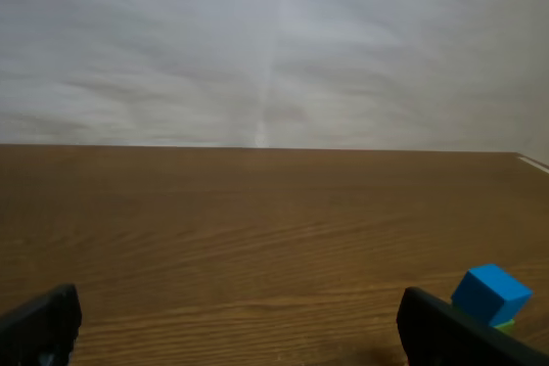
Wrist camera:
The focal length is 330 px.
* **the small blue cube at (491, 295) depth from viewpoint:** 224 mm
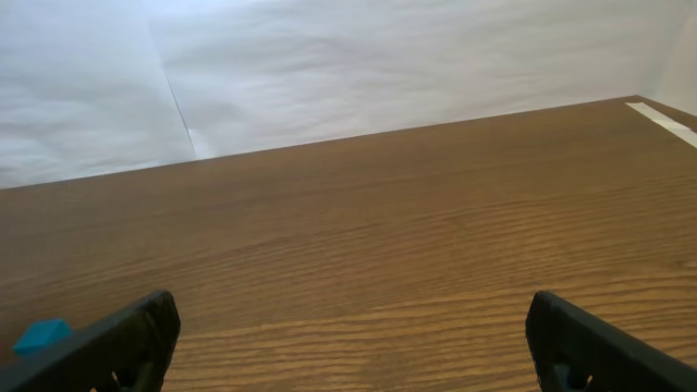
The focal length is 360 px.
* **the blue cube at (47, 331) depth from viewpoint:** 305 mm
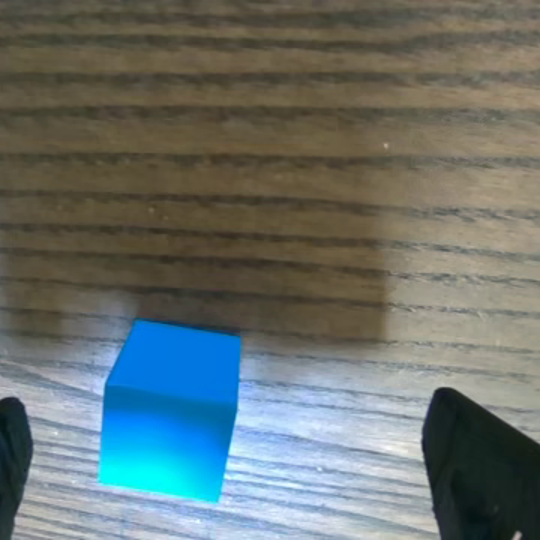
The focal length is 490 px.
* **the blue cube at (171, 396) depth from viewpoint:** 96 mm
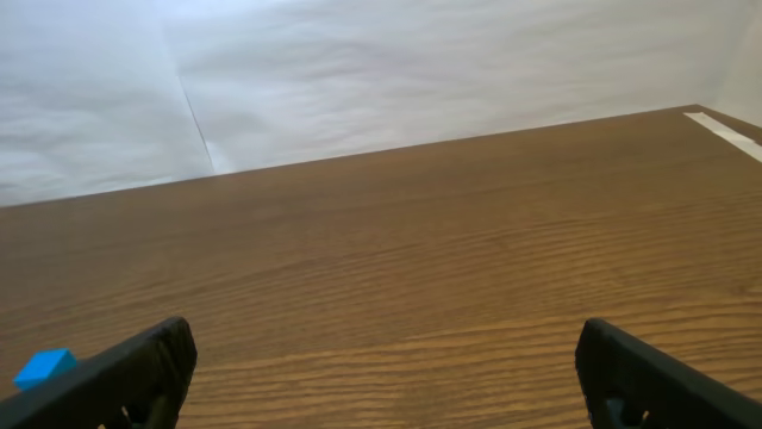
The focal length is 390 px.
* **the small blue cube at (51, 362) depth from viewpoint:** 305 mm
